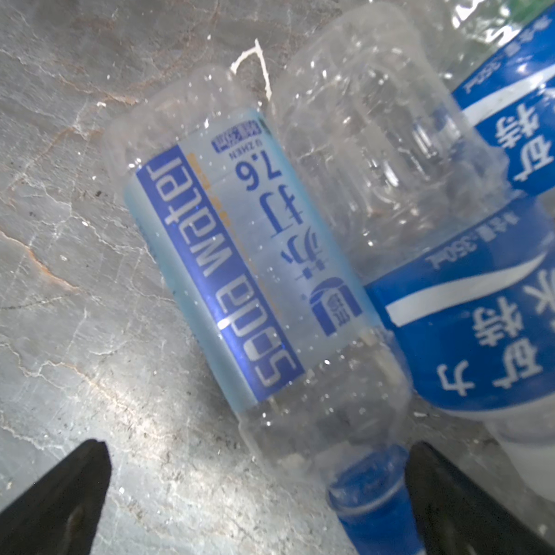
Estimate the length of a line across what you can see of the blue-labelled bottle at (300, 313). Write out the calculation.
Physical size ≈ 5.1 cm
Edge pixels: (208, 361), (360, 283)
Size in pixels = √((360 − 208)² + (361 − 283)²) = 171 px
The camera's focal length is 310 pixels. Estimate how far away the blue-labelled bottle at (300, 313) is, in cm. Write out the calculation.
Distance from the camera = focal length × physical size / size in pixels = 310 × 5.1 / 171 = 9.2 cm
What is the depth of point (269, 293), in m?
0.092
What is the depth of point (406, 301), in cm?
9.4
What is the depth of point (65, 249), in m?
0.153
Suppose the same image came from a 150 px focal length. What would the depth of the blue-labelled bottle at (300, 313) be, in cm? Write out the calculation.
Distance from the camera = focal length × physical size / size in pixels = 150 × 5.1 / 171 = 4.5 cm
